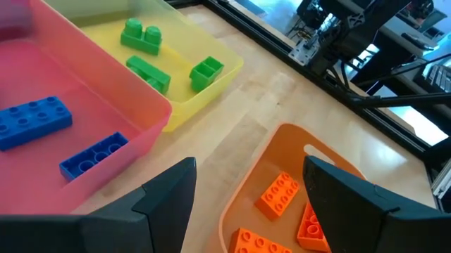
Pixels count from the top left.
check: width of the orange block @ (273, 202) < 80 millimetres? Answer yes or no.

Yes

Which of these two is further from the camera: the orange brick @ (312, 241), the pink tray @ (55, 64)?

The pink tray

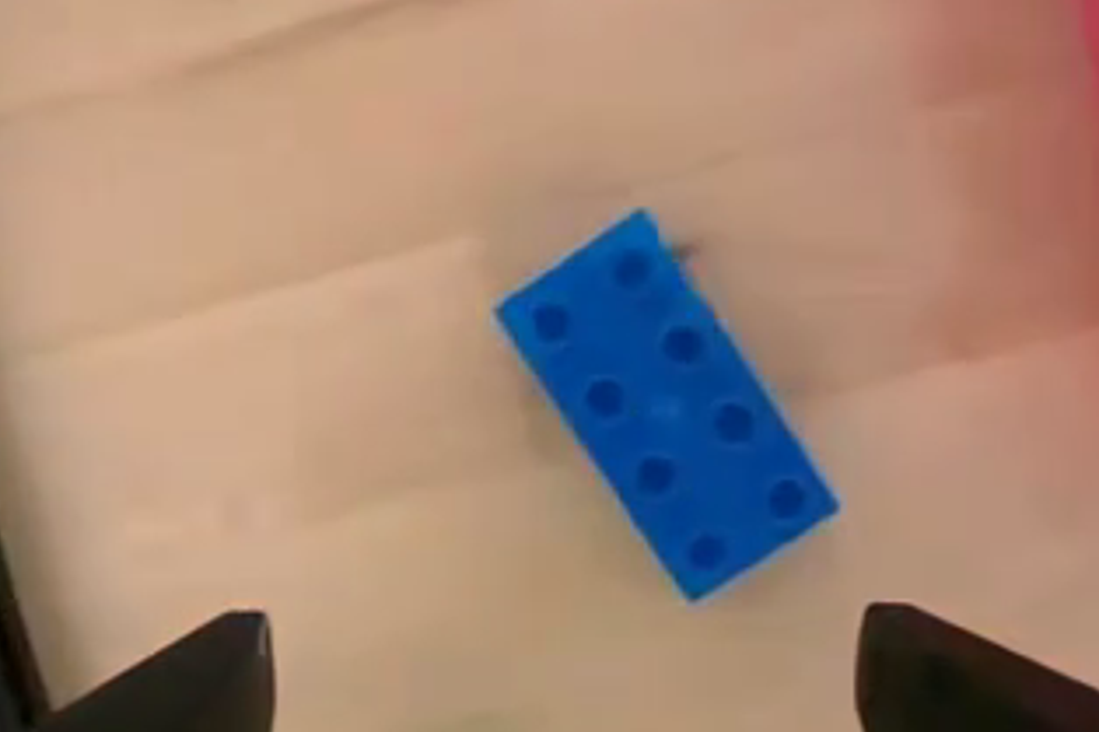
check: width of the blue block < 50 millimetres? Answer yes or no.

Yes

